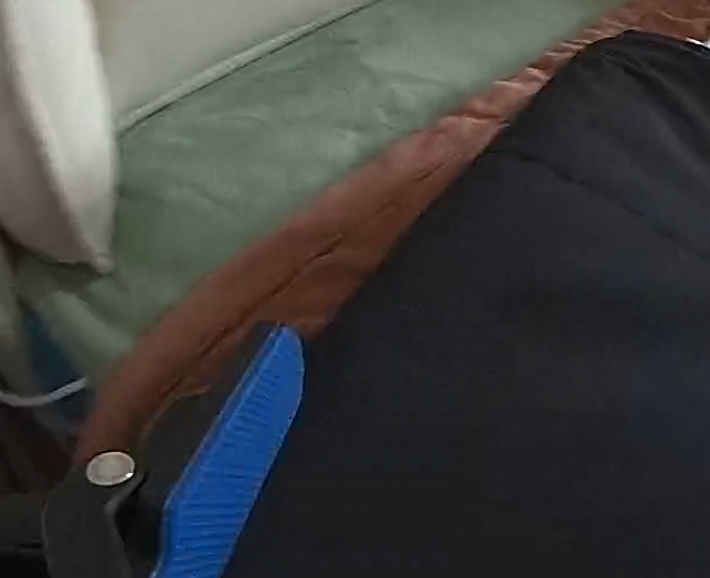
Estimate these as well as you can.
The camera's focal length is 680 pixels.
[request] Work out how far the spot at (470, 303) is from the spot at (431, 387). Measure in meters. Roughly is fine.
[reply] 0.03 meters
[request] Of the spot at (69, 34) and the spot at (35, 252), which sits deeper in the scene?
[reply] the spot at (35, 252)
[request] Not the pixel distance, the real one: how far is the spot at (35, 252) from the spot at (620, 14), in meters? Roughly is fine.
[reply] 0.50 meters
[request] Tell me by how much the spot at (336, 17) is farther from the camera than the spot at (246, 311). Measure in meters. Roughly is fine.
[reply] 0.14 meters
